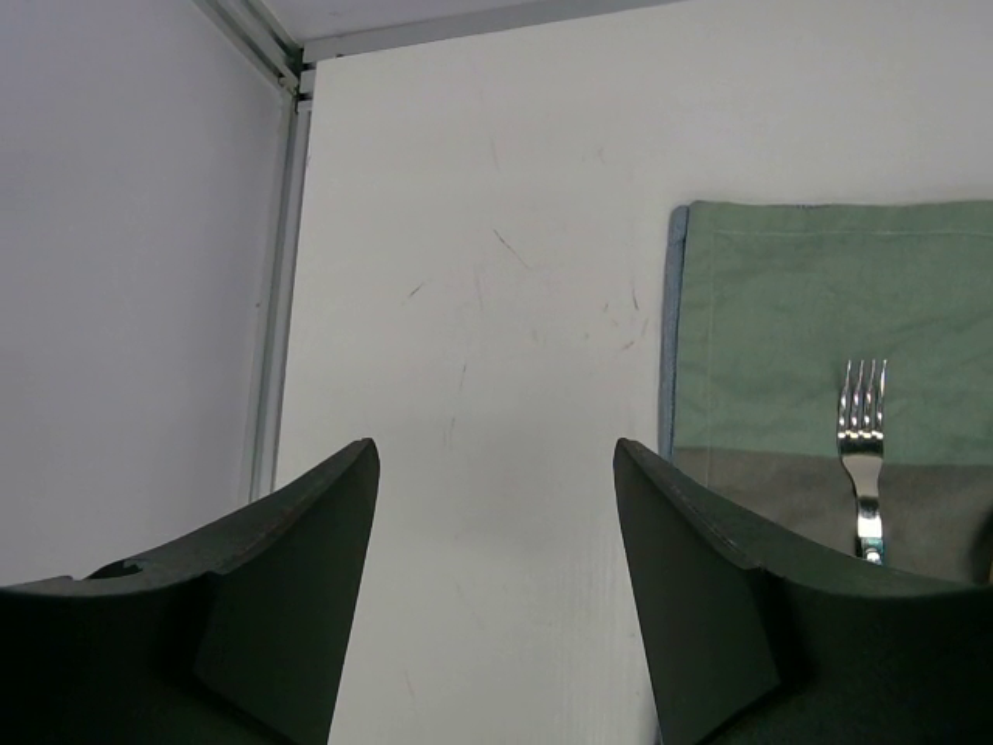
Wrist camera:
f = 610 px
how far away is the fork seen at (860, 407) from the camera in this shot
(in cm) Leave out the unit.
35.5

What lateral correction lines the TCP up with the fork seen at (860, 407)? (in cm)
right: 21.3

